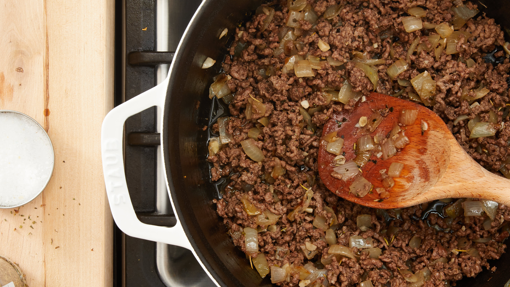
How far is the coarse salt from where the picture was taken?
a. 131.8 centimetres
b. 33.4 centimetres
c. 66.4 centimetres
=> b. 33.4 centimetres
Find the distance between the ground beef and the camera.
a. 69.8 centimetres
b. 34.9 centimetres
=> b. 34.9 centimetres
